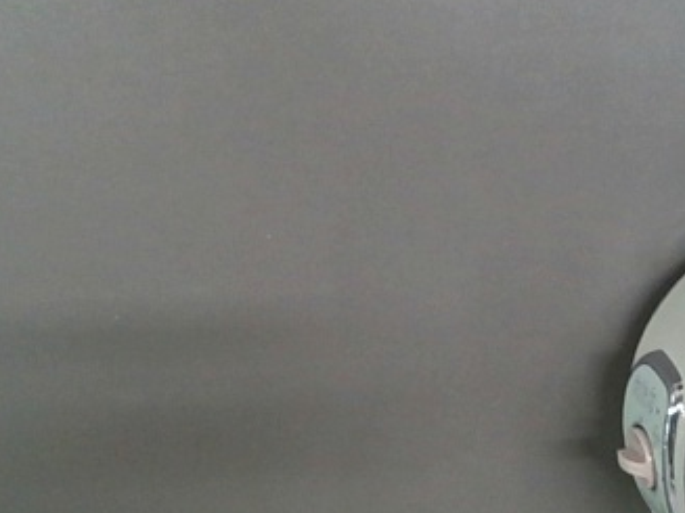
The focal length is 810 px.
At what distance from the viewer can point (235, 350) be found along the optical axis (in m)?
0.579

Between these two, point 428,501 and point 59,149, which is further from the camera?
point 428,501

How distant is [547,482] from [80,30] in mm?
452

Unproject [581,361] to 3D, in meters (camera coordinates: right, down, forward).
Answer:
(0.170, 0.075, 0.565)

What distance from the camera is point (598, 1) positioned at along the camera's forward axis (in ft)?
1.697

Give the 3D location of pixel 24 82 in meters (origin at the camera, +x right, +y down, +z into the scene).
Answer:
(-0.210, -0.114, 0.550)

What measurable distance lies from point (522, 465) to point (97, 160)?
36.9 cm

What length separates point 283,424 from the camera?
58.8 cm

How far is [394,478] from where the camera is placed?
0.591 meters

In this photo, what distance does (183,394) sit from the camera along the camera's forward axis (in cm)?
58.8

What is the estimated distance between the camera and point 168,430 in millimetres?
594

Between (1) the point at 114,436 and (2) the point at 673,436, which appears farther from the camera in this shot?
(1) the point at 114,436

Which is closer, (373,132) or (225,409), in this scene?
(373,132)

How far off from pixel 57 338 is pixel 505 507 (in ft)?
1.142

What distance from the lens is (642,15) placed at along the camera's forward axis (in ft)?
1.697

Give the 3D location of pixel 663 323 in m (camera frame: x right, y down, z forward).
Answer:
(0.210, 0.044, 0.517)

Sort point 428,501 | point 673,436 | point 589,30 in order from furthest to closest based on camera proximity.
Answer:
point 428,501 > point 589,30 > point 673,436

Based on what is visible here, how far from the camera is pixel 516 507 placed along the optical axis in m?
0.591

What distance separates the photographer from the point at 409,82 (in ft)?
1.754

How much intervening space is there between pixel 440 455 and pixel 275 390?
0.129 metres

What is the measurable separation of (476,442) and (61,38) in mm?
397

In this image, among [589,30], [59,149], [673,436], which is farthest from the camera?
[59,149]

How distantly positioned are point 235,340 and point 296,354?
44 millimetres
